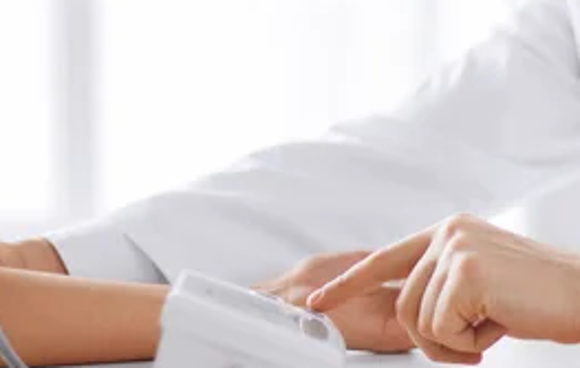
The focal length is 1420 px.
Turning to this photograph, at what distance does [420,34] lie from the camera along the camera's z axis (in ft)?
10.5

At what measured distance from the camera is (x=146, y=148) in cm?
284

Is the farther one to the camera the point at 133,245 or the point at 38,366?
the point at 133,245

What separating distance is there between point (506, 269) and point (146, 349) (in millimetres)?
250

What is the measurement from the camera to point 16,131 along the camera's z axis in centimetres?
270

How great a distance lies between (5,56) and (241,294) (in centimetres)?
201

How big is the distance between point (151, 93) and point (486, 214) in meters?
1.53

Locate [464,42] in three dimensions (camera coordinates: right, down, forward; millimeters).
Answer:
(388, -314, 3132)

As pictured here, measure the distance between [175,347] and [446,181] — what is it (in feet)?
2.29

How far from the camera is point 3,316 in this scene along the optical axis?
0.89 meters

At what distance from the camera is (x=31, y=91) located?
2.72 m

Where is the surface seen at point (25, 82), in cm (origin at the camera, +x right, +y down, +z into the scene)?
(-50, -19, 272)

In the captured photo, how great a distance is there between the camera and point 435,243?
86cm

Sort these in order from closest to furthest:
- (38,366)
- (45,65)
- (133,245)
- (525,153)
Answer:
1. (38,366)
2. (133,245)
3. (525,153)
4. (45,65)

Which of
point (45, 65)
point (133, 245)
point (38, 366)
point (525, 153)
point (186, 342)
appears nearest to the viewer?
point (186, 342)

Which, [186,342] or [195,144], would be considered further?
[195,144]

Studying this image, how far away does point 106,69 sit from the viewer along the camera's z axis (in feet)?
9.19

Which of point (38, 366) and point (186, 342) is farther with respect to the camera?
point (38, 366)

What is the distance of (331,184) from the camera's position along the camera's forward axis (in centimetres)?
132

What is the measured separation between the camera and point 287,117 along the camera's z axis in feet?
9.96

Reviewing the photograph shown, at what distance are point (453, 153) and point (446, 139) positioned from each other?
0.01 metres

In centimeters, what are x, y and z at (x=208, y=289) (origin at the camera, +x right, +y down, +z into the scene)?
(-4, 6, 75)

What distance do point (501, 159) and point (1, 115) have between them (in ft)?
4.83
